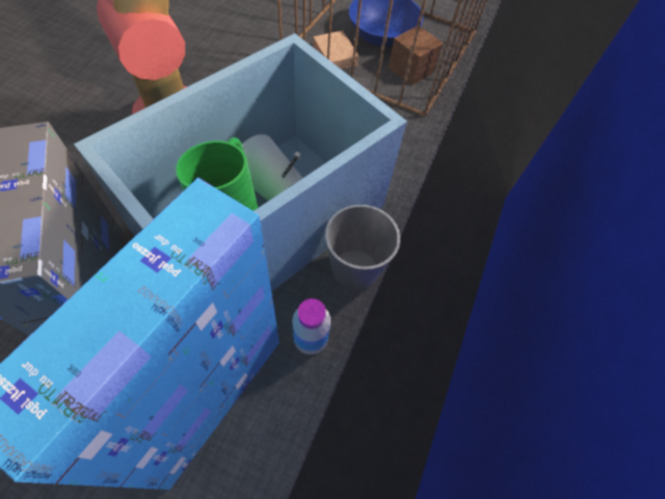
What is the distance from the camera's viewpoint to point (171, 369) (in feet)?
0.997

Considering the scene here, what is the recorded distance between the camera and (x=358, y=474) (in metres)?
1.299

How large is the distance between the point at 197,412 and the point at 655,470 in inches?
17.28

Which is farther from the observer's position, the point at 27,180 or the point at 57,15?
the point at 57,15

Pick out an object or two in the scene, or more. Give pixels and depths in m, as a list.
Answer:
- box [47,226]: 0.384 m
- cup [268,166]: 0.587 m
- cube [421,56]: 0.735 m

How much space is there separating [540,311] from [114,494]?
797 mm

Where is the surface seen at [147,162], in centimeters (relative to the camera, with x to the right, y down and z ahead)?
(-22.3, -10.4, 52.9)

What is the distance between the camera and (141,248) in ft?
0.910

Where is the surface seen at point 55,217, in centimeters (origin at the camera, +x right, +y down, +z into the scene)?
(-25.5, -2.9, 40.4)

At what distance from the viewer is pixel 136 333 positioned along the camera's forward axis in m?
0.251

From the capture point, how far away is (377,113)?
0.516m

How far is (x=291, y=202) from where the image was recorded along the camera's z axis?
445 mm

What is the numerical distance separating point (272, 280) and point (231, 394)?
14.5 centimetres

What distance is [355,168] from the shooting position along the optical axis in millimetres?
497

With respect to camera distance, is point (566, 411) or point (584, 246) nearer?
point (566, 411)

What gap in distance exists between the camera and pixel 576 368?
656 mm

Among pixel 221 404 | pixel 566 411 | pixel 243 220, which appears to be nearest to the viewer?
pixel 243 220

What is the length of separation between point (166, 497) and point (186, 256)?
0.320 m
